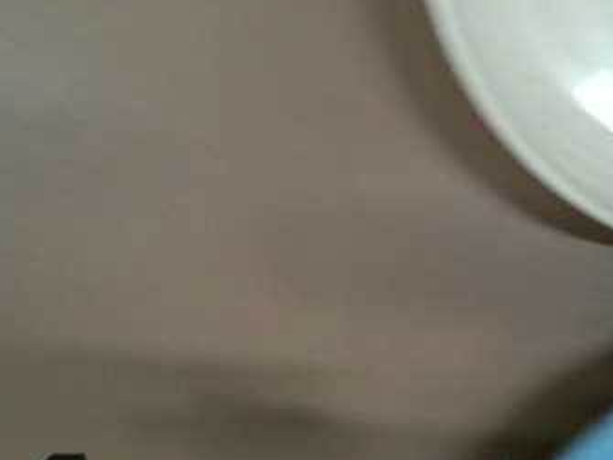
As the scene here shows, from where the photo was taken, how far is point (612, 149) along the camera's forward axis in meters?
0.209

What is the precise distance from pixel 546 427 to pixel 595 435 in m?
0.019

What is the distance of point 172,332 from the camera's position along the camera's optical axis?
217 millimetres

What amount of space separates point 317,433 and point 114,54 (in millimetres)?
129

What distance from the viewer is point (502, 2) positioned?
0.205 meters

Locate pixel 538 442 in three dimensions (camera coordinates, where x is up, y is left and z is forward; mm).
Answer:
(-68, -74, 223)

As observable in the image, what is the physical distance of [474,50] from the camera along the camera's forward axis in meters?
0.200

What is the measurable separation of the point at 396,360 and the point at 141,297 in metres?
0.080

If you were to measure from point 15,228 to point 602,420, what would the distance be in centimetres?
19.2

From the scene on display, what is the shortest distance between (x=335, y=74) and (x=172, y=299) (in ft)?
0.273

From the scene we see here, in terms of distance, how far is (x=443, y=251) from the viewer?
0.217 metres

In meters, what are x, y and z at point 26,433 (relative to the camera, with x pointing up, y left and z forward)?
(-0.061, 0.084, 0.217)

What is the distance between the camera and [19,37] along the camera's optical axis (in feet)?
0.683

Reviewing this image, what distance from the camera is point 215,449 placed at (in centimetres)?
22.0

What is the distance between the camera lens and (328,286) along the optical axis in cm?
21.7

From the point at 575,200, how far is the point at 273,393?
0.348 feet

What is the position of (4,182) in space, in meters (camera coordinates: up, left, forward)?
(0.014, 0.088, 0.211)

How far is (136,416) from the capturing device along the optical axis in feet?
0.716
